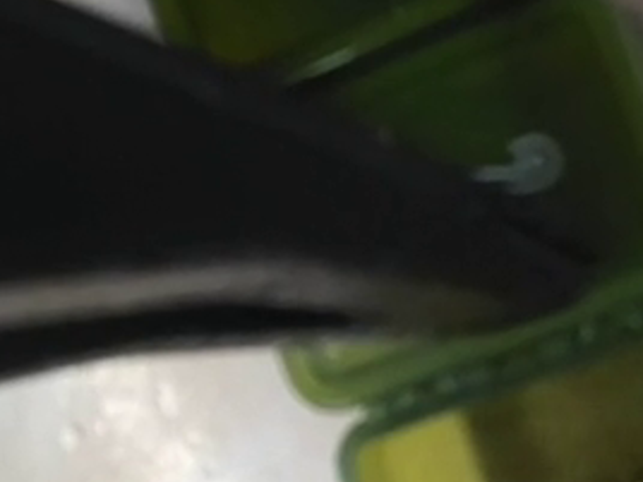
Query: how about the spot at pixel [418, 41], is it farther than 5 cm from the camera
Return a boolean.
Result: True
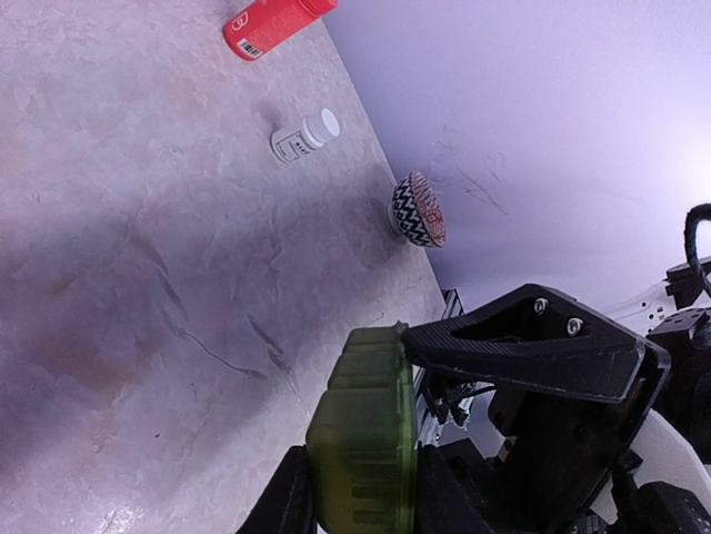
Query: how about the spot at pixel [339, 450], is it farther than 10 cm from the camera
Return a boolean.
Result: False
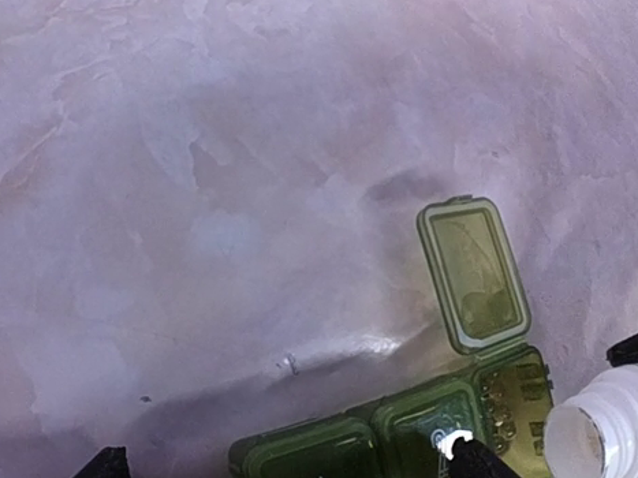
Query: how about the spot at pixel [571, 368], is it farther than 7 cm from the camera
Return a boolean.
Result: True
